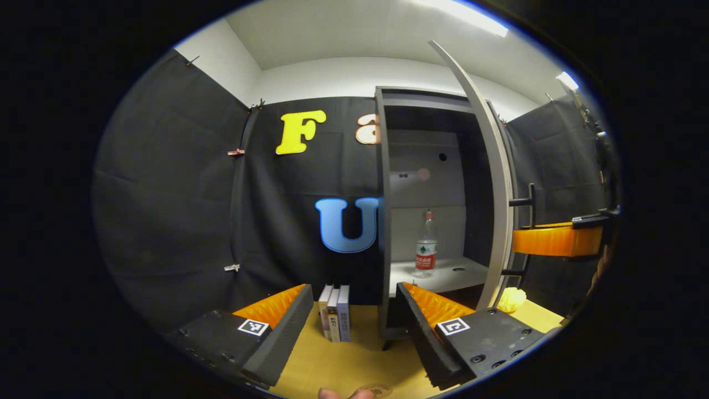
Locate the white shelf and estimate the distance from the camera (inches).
(454, 275), 17.2 inches
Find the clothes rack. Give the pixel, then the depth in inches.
I don't see a clothes rack.
